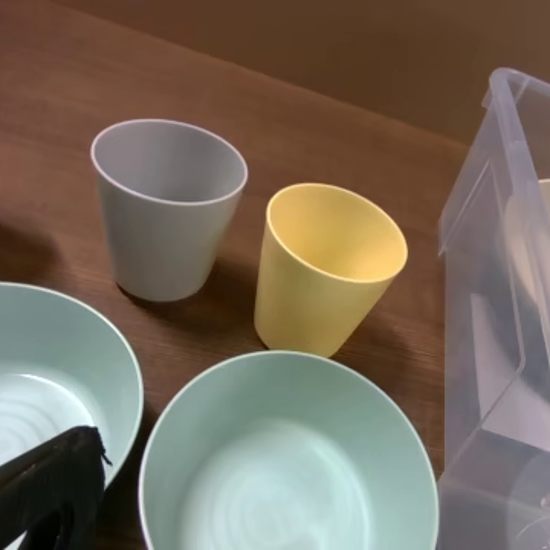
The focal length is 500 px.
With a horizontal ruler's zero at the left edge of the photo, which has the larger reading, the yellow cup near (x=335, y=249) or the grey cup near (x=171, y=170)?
The yellow cup.
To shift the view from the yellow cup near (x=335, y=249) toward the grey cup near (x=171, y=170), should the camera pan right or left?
Left.
